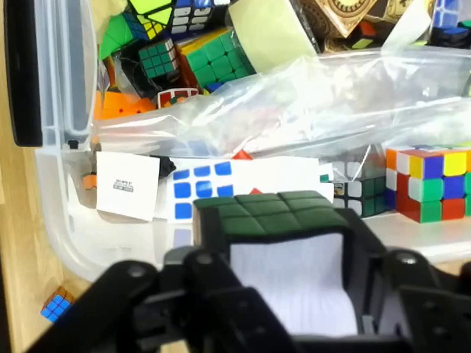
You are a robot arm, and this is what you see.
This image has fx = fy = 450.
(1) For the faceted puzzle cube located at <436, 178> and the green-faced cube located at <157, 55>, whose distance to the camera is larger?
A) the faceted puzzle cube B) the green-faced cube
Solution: B
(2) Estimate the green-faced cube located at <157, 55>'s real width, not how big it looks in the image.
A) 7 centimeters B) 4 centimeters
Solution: B
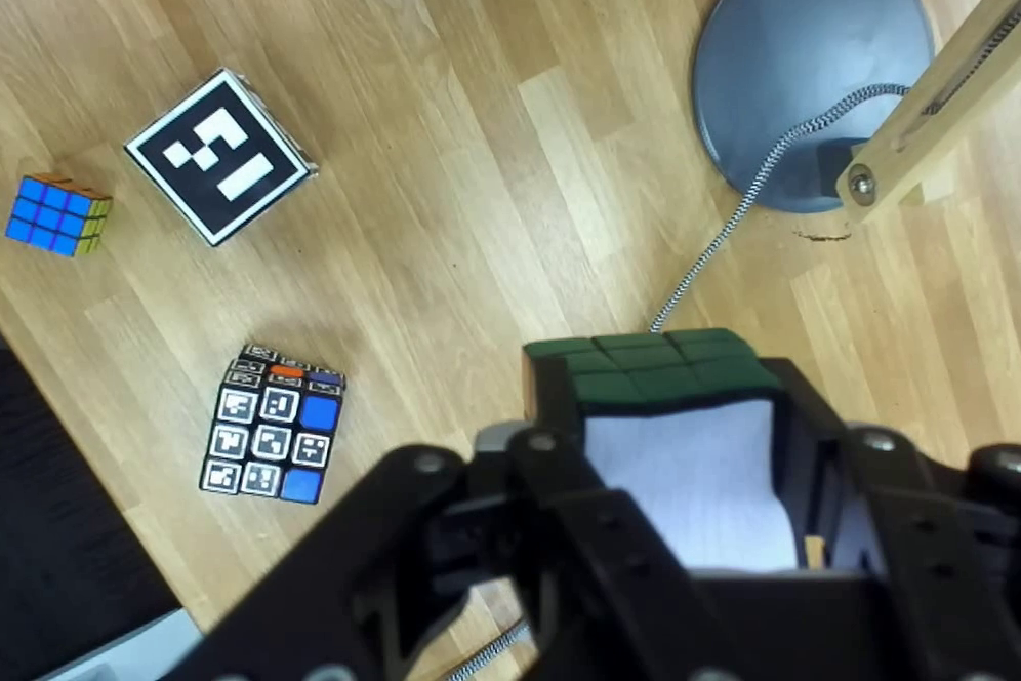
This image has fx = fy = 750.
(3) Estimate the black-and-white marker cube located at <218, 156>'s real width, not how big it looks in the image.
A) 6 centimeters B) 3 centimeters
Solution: A
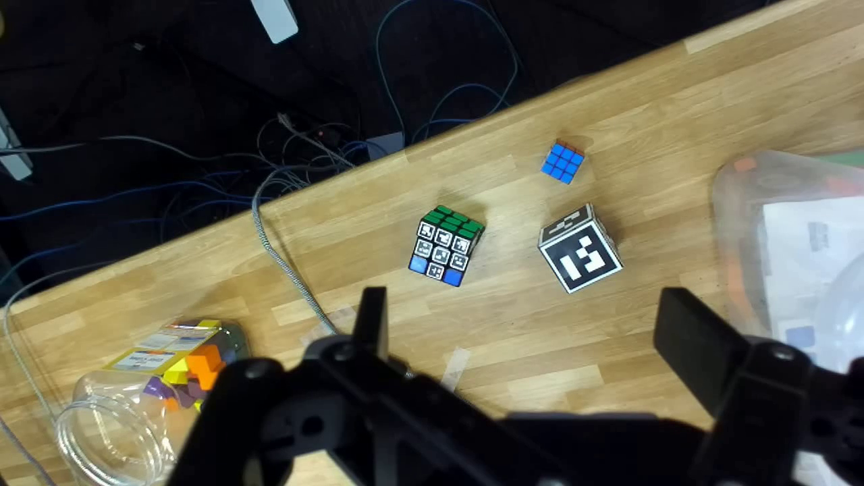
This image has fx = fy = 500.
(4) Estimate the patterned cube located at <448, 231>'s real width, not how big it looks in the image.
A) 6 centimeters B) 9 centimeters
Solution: A
